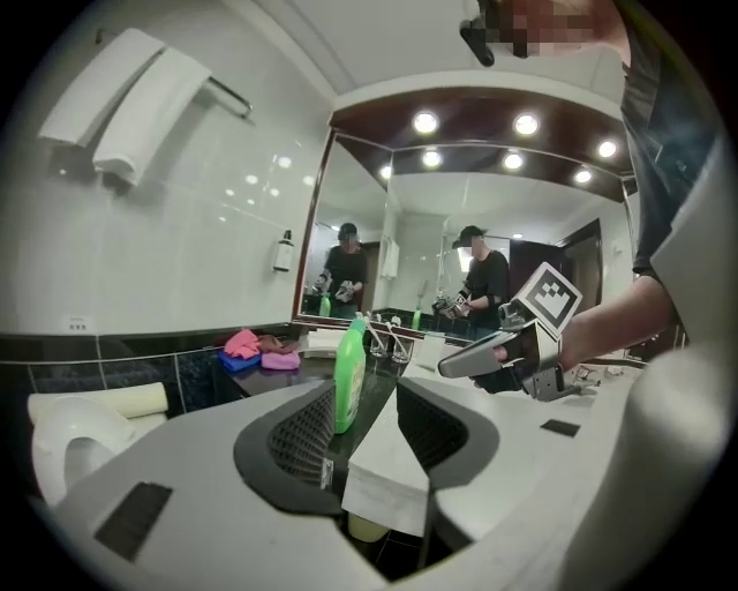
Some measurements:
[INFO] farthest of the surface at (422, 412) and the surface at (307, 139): surface at (307, 139)
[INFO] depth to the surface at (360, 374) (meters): 0.327
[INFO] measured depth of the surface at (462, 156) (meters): 0.831
